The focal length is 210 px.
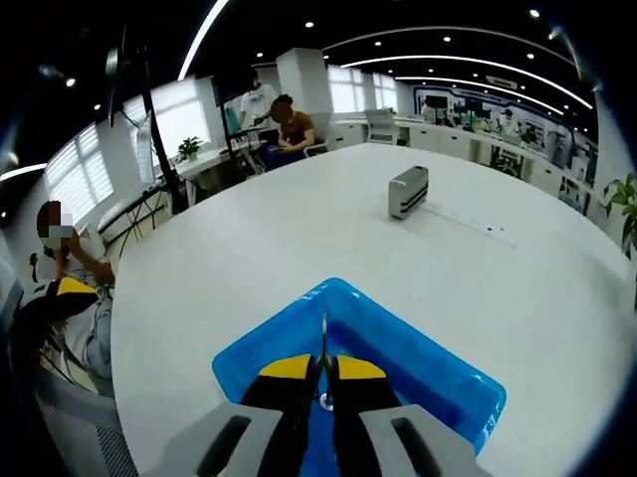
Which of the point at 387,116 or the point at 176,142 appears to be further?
the point at 176,142

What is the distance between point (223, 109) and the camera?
1315 mm

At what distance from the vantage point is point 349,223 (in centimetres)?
34.1

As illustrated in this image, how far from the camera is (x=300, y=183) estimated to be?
0.53 metres

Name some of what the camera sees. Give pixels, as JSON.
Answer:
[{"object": "tweezers", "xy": [324, 334]}]

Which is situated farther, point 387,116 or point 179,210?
point 387,116

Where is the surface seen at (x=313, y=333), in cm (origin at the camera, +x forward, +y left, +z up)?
(17.4, 0.7, -6.9)

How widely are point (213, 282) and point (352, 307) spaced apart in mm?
206

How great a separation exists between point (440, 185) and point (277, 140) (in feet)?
6.42

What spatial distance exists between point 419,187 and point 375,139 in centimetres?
266.5

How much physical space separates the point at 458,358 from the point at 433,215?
0.963 ft

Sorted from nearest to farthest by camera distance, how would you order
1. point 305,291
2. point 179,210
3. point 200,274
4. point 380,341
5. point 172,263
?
point 380,341 → point 305,291 → point 200,274 → point 172,263 → point 179,210

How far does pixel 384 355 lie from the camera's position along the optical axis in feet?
0.47

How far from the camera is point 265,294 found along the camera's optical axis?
23.9cm

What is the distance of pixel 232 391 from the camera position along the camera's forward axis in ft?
0.37

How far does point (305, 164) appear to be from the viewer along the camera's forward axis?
0.69 meters

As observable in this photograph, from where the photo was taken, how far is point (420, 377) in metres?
0.12

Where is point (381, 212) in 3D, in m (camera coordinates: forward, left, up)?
(0.360, -0.107, 0.075)
